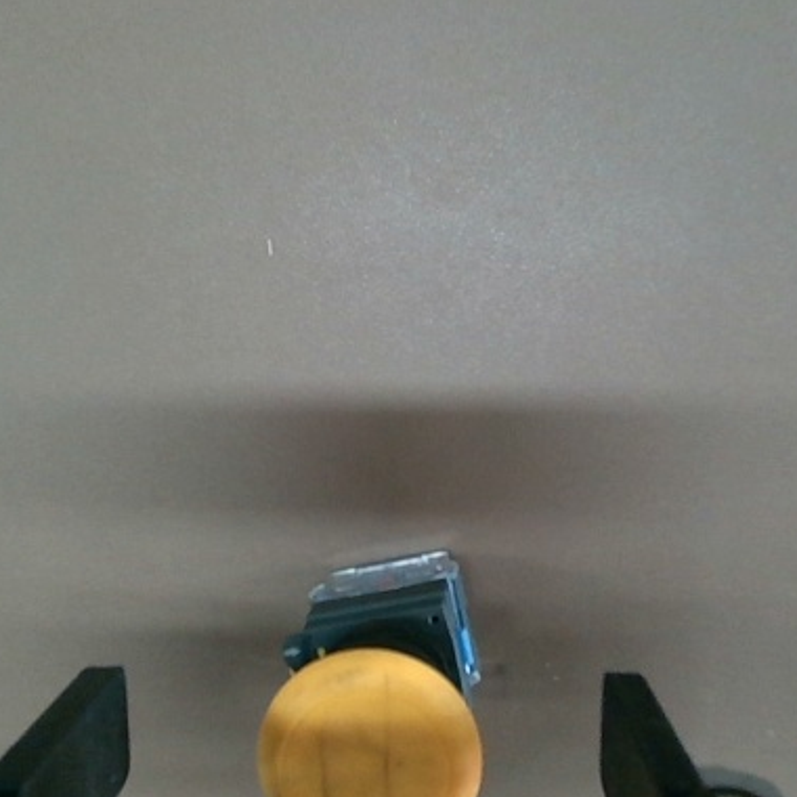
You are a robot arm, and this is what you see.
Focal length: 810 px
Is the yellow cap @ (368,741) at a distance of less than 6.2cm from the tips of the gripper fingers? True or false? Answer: True.
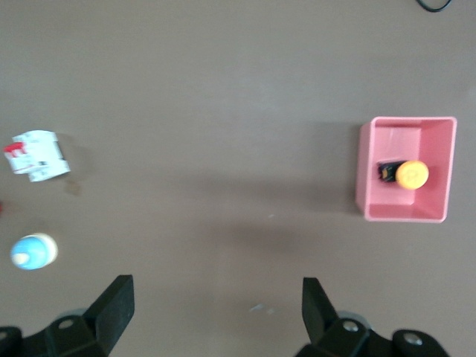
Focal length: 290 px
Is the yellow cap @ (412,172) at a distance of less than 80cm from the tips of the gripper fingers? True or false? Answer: True.
